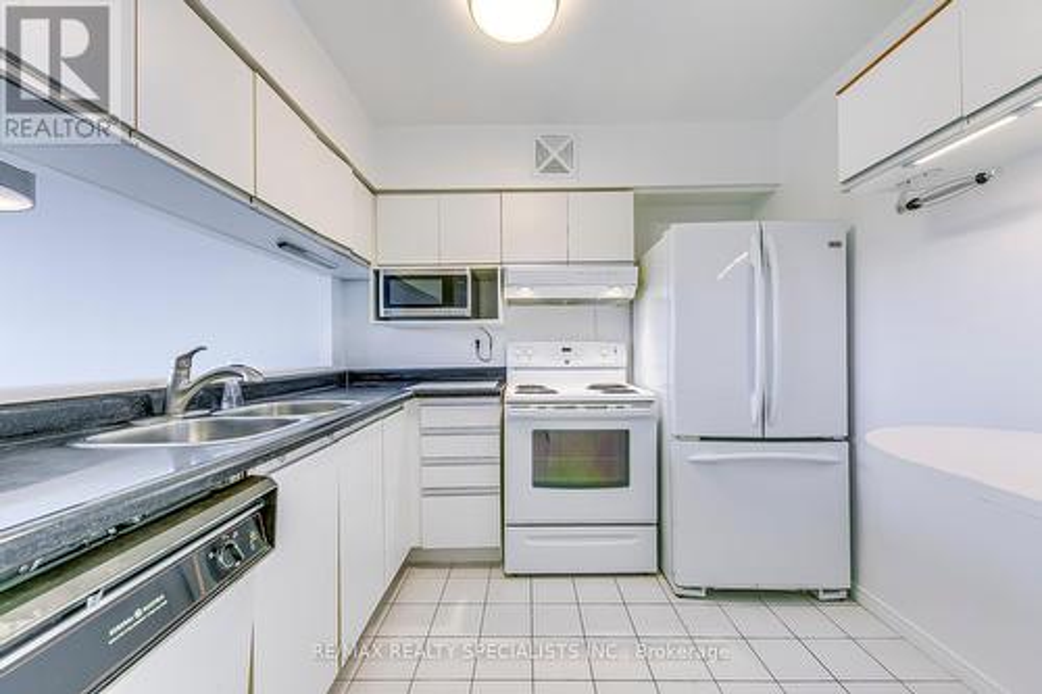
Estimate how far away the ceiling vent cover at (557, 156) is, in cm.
271.5
